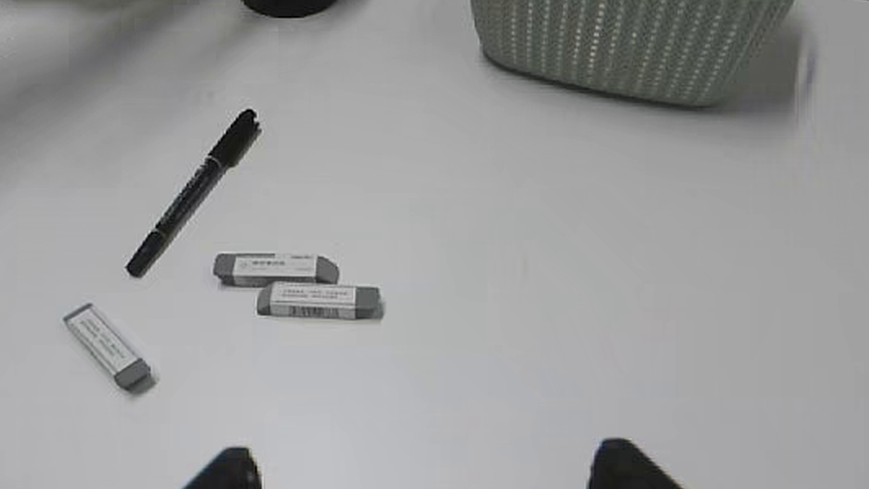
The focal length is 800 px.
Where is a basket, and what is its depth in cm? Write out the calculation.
Pixel: (658, 40)
Endpoints: (481, 42), (763, 42)
Apparent span = 763 - 481 = 282 px
Actual span: about 16.9 cm
Depth = focal length * actual span / apparent span = 800 * 16.9 / 282 = 47.9 cm
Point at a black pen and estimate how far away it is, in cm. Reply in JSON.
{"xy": [244, 130], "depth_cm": 48.6}
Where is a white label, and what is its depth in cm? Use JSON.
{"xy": [87, 323], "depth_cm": 40.2}
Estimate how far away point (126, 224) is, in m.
0.449
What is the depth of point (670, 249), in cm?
44.6
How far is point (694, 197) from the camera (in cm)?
46.9
